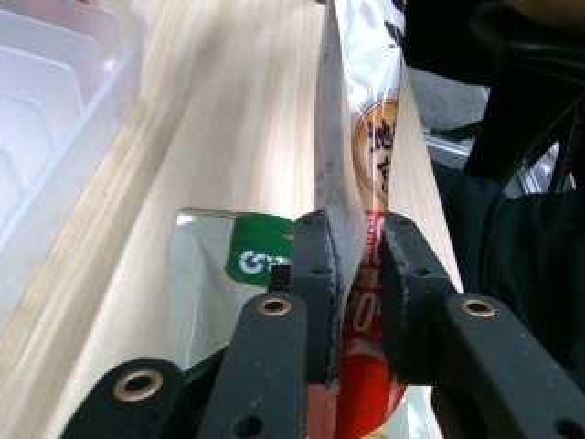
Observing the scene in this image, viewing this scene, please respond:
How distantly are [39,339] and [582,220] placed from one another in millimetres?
361

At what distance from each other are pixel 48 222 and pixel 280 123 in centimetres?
16.0

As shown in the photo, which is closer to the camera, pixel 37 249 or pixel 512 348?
pixel 512 348

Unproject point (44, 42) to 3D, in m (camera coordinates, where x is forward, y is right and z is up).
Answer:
(0.188, -0.113, 0.081)

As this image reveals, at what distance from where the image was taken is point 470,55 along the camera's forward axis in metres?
1.304

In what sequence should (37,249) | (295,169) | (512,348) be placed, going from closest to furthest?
1. (512,348)
2. (37,249)
3. (295,169)

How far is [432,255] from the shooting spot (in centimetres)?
8.4

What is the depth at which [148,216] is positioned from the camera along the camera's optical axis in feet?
0.686

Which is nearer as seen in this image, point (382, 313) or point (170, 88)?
point (382, 313)

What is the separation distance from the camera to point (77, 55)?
191mm

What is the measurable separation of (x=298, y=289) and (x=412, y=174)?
0.731ft

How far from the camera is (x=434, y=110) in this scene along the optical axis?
1491 millimetres

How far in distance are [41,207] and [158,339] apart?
0.227 feet

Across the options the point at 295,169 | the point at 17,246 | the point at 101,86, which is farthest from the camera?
the point at 295,169

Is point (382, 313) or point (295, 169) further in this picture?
point (295, 169)

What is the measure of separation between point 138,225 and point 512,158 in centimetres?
40.5

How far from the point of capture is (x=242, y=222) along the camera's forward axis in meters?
0.209

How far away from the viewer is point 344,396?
94 mm

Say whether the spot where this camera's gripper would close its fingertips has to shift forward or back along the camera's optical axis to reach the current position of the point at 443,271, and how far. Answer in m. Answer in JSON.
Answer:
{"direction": "back", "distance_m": 0.035}

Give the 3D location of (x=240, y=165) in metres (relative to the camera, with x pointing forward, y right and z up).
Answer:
(0.246, -0.031, 0.033)

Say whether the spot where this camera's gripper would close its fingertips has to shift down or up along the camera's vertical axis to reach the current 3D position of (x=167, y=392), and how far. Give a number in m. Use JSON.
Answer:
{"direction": "down", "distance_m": 0.016}

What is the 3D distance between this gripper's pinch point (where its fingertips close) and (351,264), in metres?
0.021

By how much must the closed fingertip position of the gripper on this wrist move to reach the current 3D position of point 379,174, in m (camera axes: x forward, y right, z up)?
(-0.016, 0.005, 0.019)

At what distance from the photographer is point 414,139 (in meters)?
0.308

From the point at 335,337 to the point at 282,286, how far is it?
0.018m

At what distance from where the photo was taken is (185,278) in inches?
7.05

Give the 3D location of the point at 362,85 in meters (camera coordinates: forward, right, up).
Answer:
(0.099, 0.018, 0.034)
